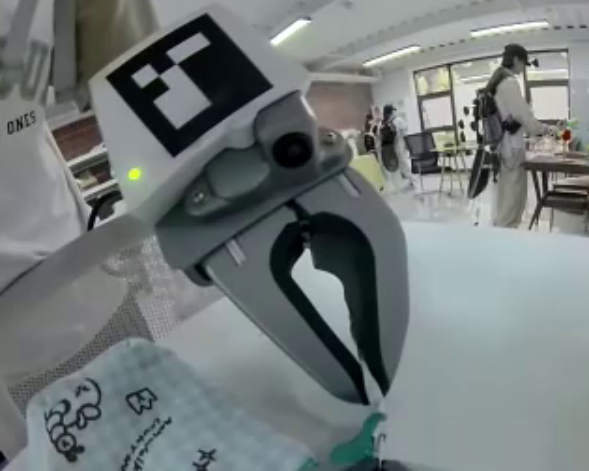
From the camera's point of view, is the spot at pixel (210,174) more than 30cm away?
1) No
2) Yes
1) No

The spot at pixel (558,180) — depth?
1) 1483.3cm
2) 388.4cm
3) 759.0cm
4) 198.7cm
4) 198.7cm

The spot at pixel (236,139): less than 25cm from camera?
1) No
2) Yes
2) Yes

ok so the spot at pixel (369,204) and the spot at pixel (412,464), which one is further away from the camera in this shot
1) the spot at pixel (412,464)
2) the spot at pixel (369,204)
2) the spot at pixel (369,204)

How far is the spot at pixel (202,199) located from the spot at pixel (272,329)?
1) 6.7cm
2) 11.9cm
1) 6.7cm

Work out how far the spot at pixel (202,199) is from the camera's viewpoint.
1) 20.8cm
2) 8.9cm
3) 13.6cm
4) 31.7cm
3) 13.6cm

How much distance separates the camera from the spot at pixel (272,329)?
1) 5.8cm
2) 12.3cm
2) 12.3cm

